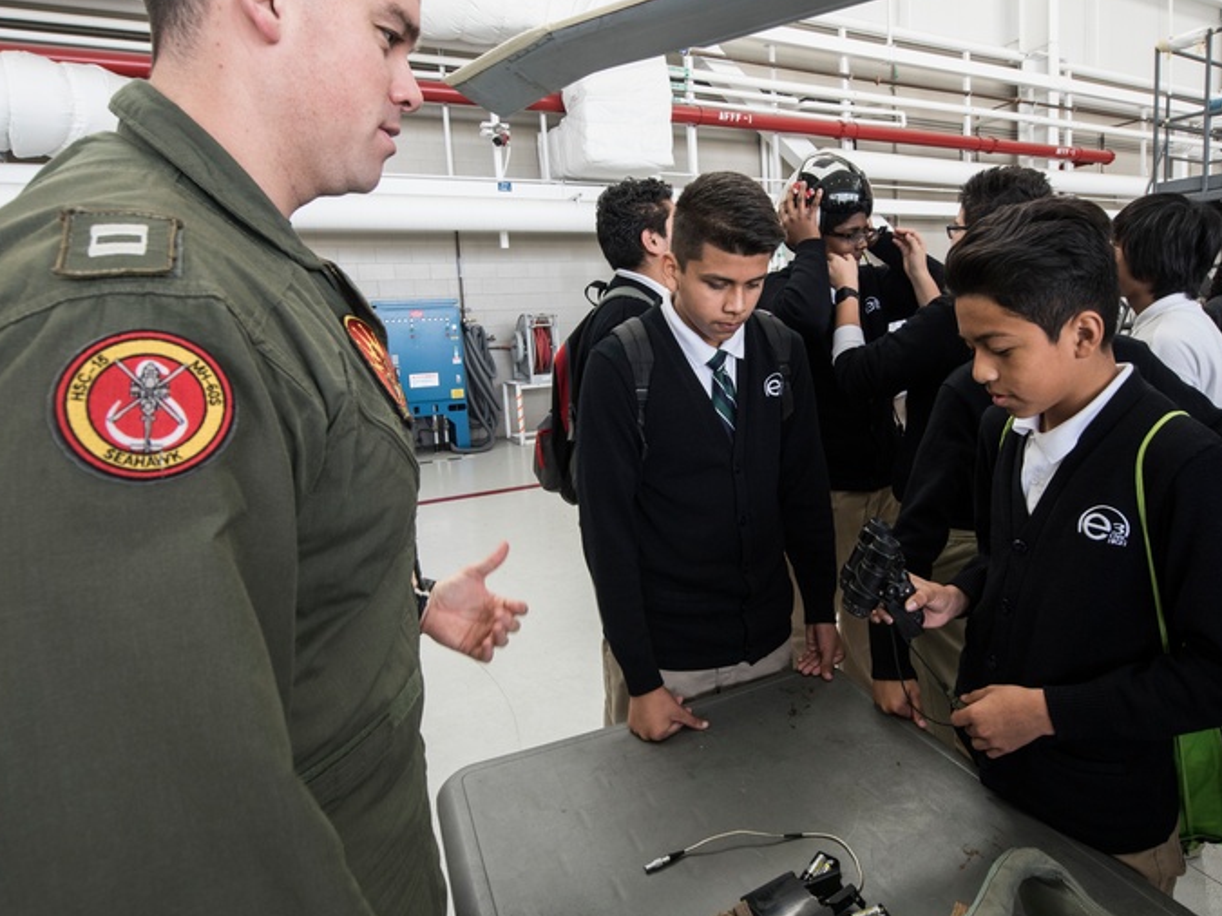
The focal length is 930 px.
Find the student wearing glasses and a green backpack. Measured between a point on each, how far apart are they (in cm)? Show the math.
Student wearing glasses: pixel (875, 315), depth ≈ 193.4 cm
Green backpack: pixel (1197, 744), depth ≈ 98.8 cm
Offset in the image plane ≈ 56.2 cm
Depth offset = 193.4 - 98.8 = 94.6 cm
Straight-line distance = sqrt(offset in the image plane^2 + depth offset^2) = sqrt(56.2^2 + 94.6^2) = 110.0 cm
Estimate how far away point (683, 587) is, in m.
1.24
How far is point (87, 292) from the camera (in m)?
0.54
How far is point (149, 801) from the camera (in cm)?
50.9
